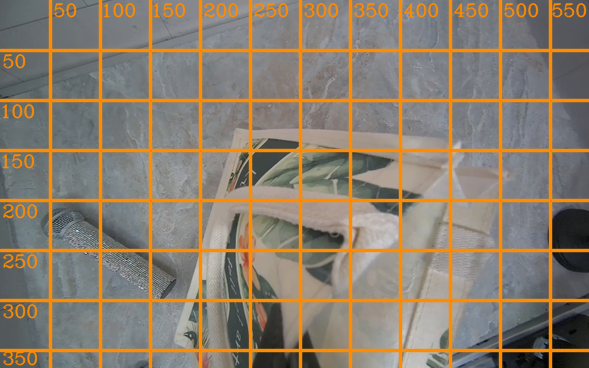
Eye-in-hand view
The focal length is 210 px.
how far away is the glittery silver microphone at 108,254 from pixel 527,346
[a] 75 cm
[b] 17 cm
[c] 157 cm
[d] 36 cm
a
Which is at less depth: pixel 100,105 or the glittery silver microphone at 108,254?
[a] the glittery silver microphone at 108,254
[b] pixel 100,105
a
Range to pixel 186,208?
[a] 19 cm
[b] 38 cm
b
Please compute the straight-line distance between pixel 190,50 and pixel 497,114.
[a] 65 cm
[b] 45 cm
a
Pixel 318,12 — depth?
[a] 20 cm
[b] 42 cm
b
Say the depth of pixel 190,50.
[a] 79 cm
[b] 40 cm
b
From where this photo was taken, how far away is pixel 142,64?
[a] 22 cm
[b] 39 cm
b
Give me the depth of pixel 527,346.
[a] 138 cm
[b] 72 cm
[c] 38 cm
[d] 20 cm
c
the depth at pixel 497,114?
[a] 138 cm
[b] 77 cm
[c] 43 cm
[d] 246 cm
c
